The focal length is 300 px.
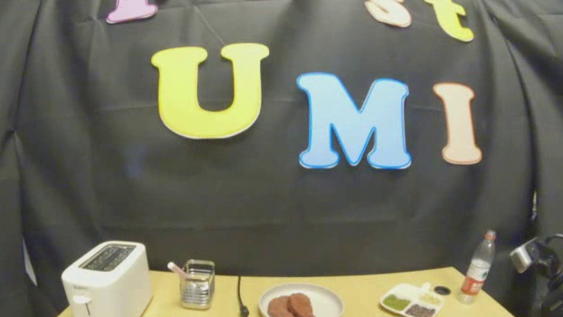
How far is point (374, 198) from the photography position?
0.919 meters

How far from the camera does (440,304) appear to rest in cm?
63.8

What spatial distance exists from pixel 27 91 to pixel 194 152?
27.72 inches

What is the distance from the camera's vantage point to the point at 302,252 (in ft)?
2.917

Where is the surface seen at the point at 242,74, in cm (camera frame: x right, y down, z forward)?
(-10.7, -29.1, 84.3)

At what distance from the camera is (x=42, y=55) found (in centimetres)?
73.5

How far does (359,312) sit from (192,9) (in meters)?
1.143

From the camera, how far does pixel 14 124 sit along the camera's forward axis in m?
0.710

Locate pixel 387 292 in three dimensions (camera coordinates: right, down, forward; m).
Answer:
(0.337, 0.420, 0.726)

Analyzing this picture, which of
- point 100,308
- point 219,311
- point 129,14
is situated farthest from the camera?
point 129,14

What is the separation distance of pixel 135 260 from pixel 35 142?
2.131ft

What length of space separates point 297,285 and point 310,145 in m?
0.467

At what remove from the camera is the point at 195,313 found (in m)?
0.592

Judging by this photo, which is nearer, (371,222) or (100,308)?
(100,308)

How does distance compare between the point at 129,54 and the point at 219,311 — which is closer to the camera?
the point at 219,311

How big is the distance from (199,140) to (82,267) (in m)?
0.520

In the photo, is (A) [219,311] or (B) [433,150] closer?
(A) [219,311]

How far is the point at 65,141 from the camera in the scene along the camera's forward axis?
76.1 cm

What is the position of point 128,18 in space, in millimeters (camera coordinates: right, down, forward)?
(-474, -576, 790)

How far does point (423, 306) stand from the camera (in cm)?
63.6

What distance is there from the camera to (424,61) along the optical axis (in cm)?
93.8

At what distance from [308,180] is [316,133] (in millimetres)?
165

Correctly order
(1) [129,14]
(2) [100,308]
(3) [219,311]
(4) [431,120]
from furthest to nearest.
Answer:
(4) [431,120], (1) [129,14], (3) [219,311], (2) [100,308]
